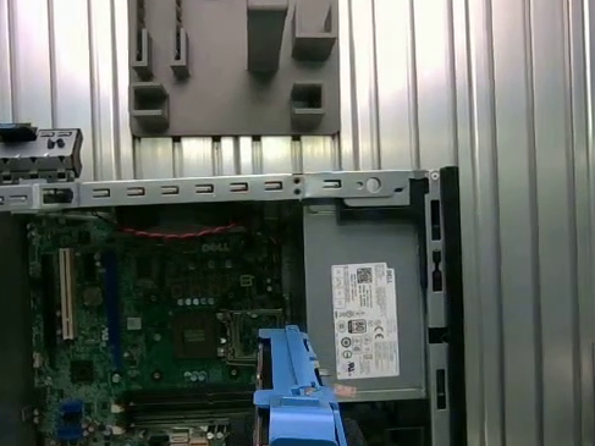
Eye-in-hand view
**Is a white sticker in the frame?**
yes

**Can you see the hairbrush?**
no

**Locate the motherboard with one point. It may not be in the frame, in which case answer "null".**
(180,307)

